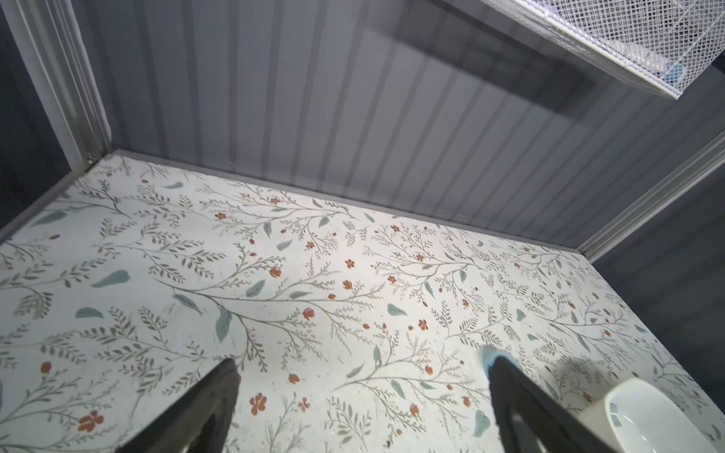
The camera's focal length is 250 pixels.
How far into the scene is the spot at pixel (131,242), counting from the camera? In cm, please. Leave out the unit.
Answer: 32.2
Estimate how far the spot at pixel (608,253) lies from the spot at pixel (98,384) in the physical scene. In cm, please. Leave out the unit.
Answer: 108.0
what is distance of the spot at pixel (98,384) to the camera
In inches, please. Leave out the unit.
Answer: 8.9
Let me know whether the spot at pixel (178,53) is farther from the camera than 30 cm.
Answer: Yes.
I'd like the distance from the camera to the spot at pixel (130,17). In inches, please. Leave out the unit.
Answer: 13.5
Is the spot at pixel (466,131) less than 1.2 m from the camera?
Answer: Yes.
